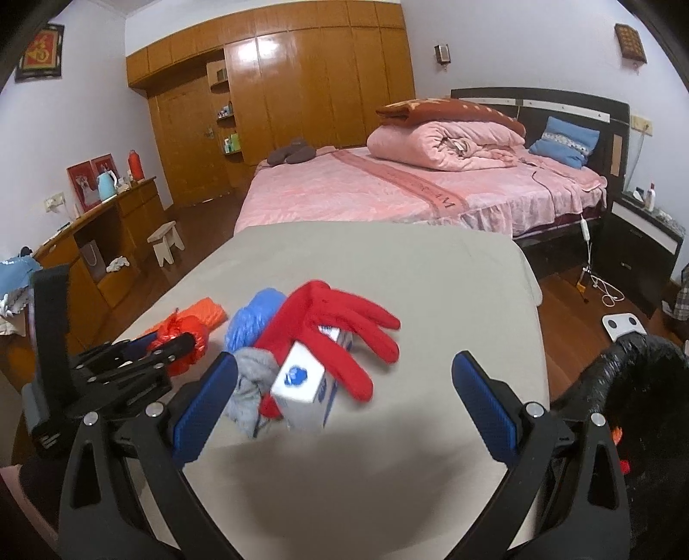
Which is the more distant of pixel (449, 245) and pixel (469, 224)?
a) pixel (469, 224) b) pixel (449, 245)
a

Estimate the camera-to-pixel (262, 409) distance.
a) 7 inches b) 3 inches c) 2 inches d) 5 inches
a

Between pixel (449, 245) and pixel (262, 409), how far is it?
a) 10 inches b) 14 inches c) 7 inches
b

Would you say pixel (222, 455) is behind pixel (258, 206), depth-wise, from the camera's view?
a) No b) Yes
a

